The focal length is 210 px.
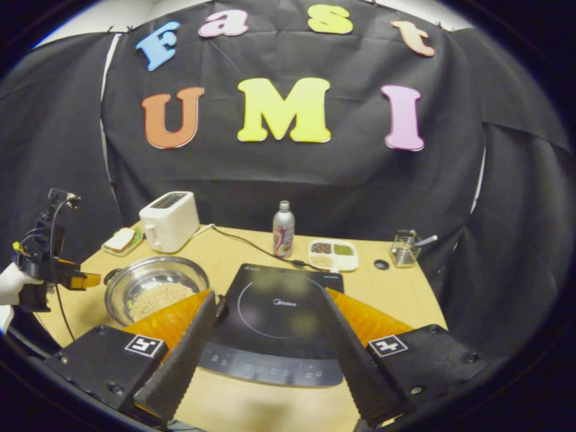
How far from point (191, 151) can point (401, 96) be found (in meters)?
0.921

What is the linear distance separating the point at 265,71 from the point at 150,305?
97.2 centimetres

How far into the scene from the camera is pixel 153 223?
568 millimetres

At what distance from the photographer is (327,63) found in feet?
1.978

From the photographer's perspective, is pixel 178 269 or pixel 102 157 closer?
pixel 178 269

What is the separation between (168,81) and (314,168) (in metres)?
0.815

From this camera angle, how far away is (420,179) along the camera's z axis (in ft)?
2.378

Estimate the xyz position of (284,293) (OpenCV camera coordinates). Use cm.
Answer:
(-0.4, 20.2, 45.5)

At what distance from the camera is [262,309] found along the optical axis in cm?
40.5

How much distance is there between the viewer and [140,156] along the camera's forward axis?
2.647 ft

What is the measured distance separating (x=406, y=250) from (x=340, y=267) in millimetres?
214

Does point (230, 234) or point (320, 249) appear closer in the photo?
point (320, 249)

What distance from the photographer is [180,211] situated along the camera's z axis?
655 millimetres

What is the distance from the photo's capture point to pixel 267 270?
0.529 m

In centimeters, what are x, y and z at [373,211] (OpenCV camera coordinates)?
(36.2, -1.9, 82.8)

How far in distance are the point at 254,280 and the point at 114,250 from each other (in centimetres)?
55.2

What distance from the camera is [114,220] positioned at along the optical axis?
88.0 cm

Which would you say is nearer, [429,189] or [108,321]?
[108,321]

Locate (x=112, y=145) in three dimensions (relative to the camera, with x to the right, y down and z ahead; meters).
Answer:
(-0.939, -0.441, 0.772)

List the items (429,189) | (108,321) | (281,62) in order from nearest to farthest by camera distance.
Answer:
1. (108,321)
2. (281,62)
3. (429,189)

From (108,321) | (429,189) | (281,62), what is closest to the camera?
(108,321)

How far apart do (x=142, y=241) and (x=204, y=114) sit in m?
0.645

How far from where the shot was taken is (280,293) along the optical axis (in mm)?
455
